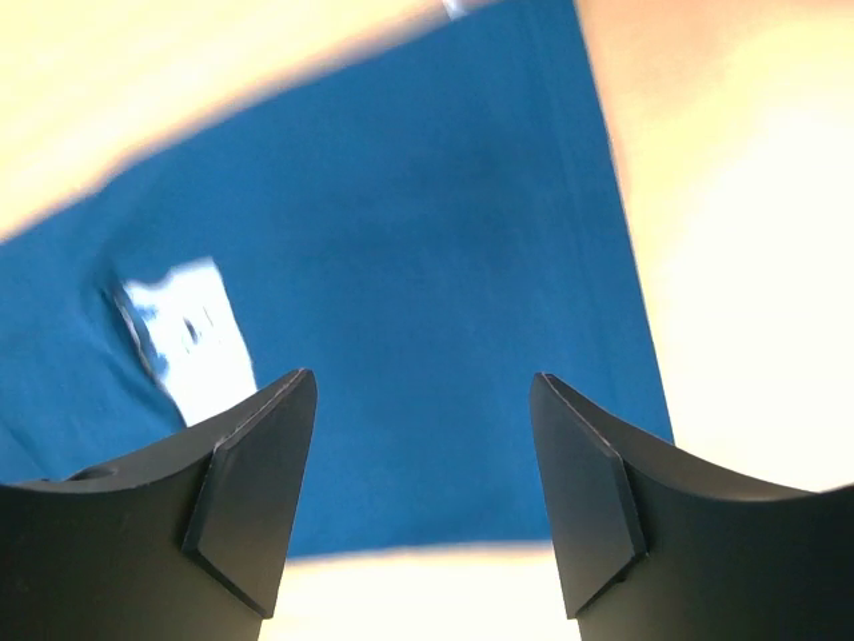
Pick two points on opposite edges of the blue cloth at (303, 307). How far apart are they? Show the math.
True size ≈ 31.0 cm
Edge pixels: (259, 105), (356, 548)
Size in pixels = sqrt((356 - 259)^2 + (548 - 105)^2) = 453 px
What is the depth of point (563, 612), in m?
0.336
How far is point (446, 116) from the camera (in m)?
0.294
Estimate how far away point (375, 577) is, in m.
0.376
